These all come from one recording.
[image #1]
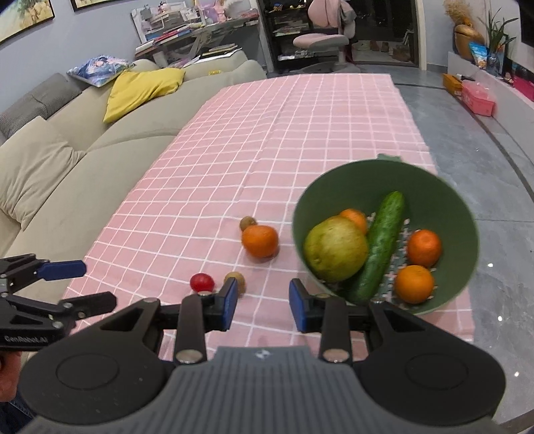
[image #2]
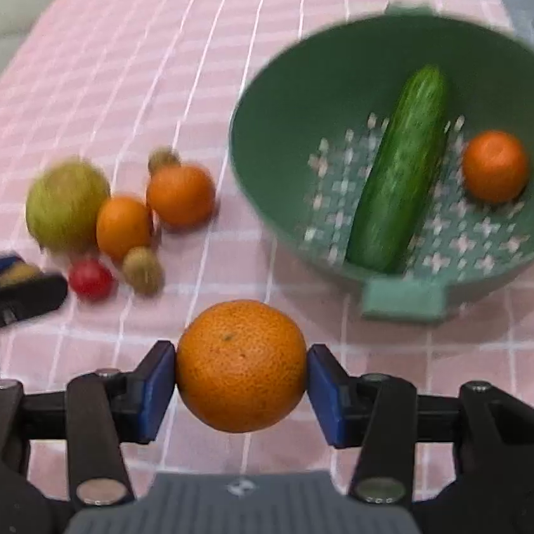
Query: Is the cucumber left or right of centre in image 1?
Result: right
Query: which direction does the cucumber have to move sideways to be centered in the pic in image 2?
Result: left
